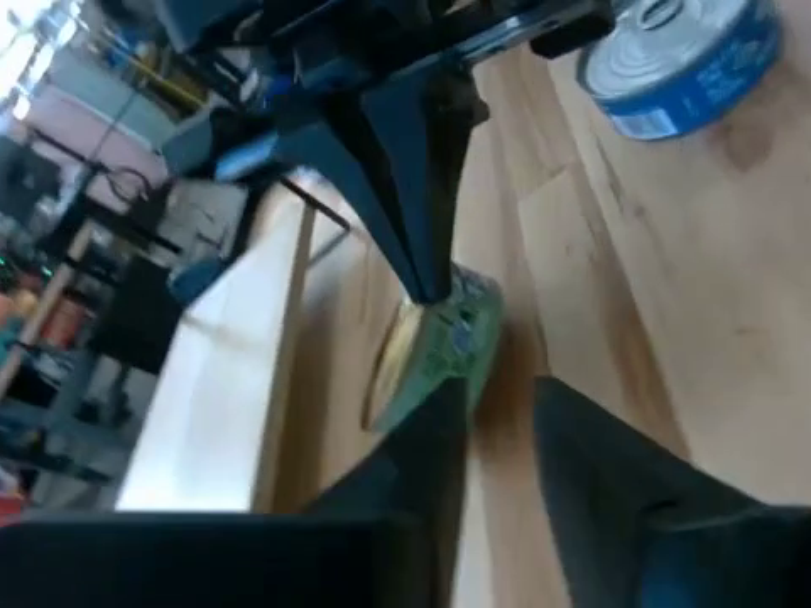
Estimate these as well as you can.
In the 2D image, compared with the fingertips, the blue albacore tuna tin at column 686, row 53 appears higher.
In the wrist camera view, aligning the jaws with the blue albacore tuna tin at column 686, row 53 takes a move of 3.3 inches right and 3.1 inches up.
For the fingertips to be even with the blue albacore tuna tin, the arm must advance 5.8 inches.
